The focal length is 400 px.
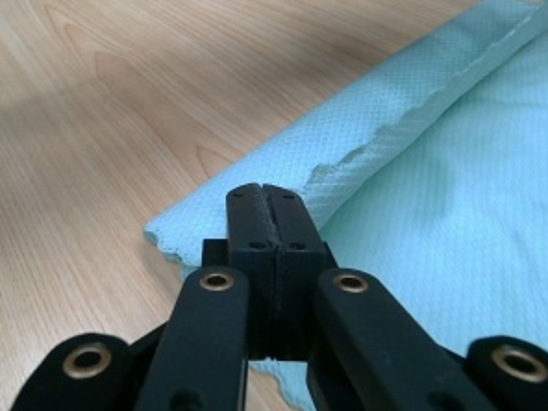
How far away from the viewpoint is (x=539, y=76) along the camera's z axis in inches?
8.81

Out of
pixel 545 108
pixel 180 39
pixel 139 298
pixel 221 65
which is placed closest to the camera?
pixel 139 298

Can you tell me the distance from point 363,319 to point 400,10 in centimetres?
26.6

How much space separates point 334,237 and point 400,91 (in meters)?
0.085

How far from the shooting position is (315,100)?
8.69 inches

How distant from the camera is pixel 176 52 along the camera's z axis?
0.849 feet

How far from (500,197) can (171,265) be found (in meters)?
0.137

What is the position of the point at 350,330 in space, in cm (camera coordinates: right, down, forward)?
(1.2, 1.9, 6.4)

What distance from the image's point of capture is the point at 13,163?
0.199 meters

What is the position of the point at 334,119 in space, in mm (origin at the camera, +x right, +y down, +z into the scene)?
(26, -39, 186)

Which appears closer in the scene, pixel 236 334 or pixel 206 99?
pixel 236 334

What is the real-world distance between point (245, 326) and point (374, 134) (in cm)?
14.0

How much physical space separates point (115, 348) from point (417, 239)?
0.433 ft

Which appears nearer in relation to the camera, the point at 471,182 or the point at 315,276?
the point at 315,276

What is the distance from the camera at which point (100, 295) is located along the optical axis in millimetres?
151

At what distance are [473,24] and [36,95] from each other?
261 millimetres

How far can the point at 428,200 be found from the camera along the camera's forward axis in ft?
0.576

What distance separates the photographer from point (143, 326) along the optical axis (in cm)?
14.3

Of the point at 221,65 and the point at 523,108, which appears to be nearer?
the point at 523,108

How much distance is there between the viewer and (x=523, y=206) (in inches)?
6.77

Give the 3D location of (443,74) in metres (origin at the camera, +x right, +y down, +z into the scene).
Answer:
(0.084, -0.066, 0.213)

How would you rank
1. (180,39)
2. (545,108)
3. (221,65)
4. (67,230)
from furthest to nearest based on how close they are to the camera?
(180,39) → (221,65) → (545,108) → (67,230)

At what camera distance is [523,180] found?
0.180 metres
